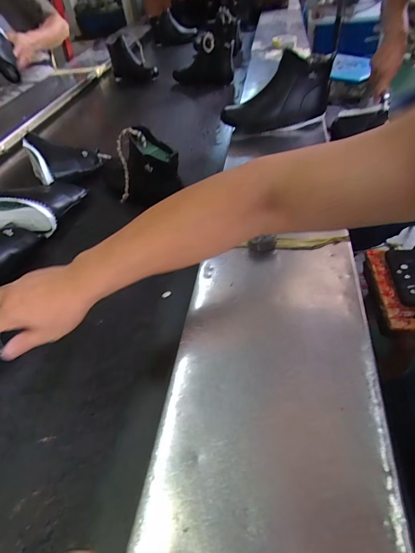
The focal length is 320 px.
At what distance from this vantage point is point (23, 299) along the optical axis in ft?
1.12

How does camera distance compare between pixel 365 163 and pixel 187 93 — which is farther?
pixel 187 93

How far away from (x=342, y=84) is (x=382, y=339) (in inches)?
41.29

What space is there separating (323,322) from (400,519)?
0.644ft

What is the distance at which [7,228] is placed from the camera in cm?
57.5

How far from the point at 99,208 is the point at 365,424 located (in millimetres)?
623

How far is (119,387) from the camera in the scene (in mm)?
409

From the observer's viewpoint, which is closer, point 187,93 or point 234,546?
point 234,546

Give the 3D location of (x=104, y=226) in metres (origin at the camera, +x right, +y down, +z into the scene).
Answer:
(-0.216, -0.106, 0.675)

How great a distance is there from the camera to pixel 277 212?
342 millimetres

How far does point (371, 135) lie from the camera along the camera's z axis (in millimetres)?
292

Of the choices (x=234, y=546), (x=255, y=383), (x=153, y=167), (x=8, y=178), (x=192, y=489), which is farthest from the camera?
(x=8, y=178)

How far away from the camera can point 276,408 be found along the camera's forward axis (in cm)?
33.4

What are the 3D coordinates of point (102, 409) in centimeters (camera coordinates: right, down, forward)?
(-12.9, 16.3, 39.4)

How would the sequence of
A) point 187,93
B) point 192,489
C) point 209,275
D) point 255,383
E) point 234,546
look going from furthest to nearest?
point 187,93 → point 209,275 → point 255,383 → point 192,489 → point 234,546

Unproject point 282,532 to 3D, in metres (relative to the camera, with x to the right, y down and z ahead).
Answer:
(0.062, 0.213, 0.267)

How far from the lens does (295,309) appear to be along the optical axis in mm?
419

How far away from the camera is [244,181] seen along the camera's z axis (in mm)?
341

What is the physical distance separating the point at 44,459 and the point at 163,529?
0.17 m

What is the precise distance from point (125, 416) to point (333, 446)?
0.750 feet

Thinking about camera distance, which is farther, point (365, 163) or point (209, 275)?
point (209, 275)

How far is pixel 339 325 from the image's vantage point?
0.39 metres

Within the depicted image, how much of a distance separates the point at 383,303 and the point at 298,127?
1.520ft
